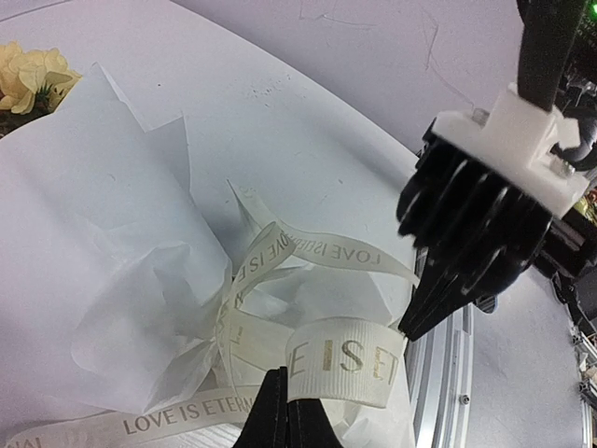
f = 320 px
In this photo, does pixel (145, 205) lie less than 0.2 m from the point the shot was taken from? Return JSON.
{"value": true}
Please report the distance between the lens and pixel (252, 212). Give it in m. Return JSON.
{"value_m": 0.299}
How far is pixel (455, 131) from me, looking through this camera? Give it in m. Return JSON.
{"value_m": 0.057}
